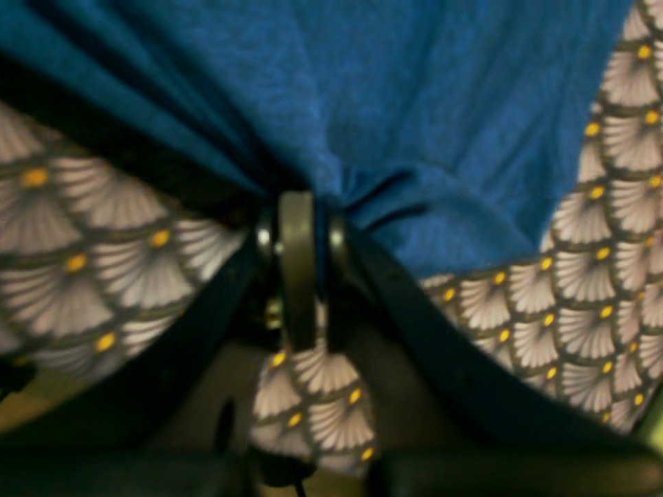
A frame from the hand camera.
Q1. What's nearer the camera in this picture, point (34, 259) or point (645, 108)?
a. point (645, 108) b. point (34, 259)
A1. b.

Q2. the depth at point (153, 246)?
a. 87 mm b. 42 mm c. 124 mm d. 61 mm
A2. c.

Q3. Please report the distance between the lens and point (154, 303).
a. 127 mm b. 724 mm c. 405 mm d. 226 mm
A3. a.

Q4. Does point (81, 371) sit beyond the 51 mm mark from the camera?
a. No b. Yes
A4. b.

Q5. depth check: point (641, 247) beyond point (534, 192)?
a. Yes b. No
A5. a.

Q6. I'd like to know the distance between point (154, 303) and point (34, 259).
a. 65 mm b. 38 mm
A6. b.

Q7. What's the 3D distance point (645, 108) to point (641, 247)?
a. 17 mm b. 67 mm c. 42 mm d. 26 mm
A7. b.

